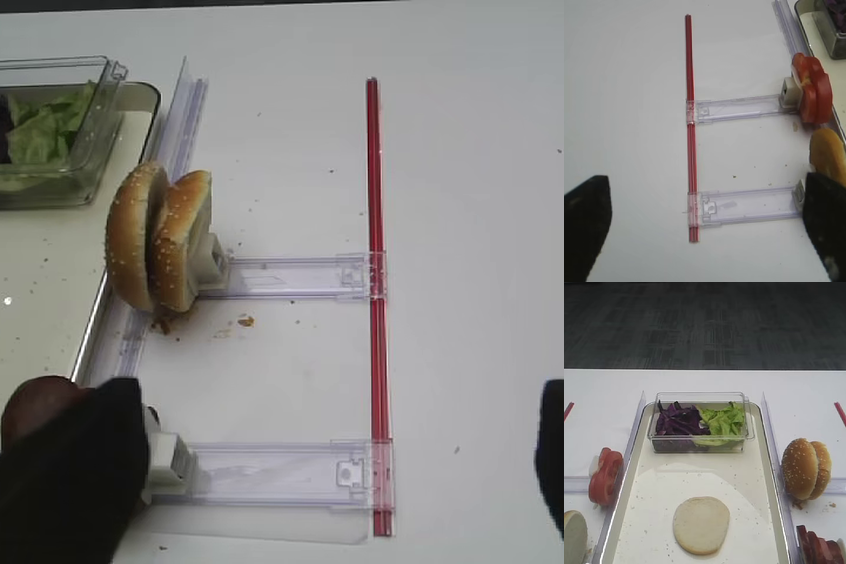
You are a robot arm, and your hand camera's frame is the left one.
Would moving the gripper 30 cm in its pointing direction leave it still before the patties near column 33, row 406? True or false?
False.
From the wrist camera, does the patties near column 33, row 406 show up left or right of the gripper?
Left.
